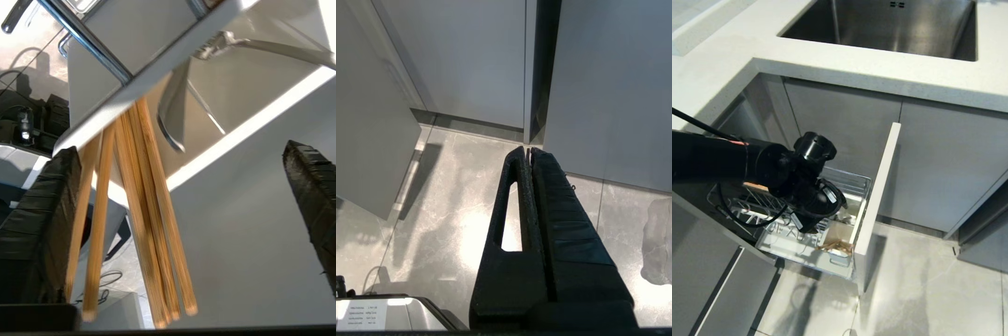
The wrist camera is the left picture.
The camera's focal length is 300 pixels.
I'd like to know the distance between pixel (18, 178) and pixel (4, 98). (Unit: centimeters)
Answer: 24.3
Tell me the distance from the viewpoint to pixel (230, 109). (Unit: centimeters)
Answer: 19.7
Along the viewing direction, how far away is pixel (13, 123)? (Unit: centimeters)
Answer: 56.0
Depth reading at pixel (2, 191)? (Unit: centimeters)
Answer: 59.3
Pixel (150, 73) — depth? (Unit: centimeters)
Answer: 14.2
